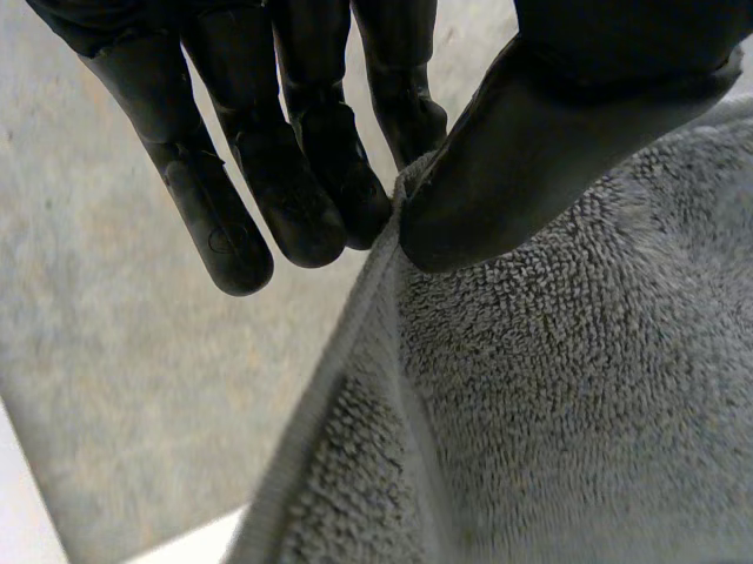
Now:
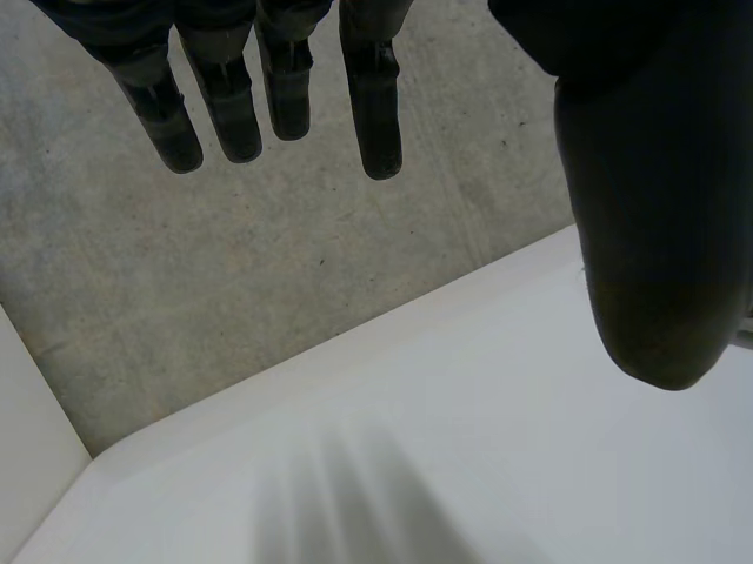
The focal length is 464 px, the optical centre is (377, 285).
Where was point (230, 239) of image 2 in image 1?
[235, 378]
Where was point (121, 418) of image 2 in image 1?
[114, 548]
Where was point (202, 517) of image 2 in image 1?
out of view
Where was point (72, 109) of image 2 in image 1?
[107, 261]
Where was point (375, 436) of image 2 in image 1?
out of view
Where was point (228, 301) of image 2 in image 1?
[228, 435]
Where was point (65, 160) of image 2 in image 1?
[94, 305]
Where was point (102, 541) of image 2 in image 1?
out of view
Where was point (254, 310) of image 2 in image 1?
[251, 444]
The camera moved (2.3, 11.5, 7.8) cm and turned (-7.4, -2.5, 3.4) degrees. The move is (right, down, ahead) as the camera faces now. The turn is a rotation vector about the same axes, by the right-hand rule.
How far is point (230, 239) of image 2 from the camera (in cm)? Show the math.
In image 1: (235, 378)
Lens distortion: small
Without the rotation = (235, 378) rotated by (7.4, 2.5, -3.4) degrees = (263, 324)
Shift in y = 324 − 239 = 85 px
Pixels from centre = 324 − 285 = 39 px
Depth = (focal length × move down − pixels from centre × move ahead) ÷ shift = (464 × 11.5 − 39 × 7.8) ÷ 85 = (5336 − 304.2) ÷ 85 = 5031.8 ÷ 85 = 59.2 cm
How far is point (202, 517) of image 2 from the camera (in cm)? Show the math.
In image 1: out of view, so can't triangulate
Estimated depth ≈ 30.5 cm
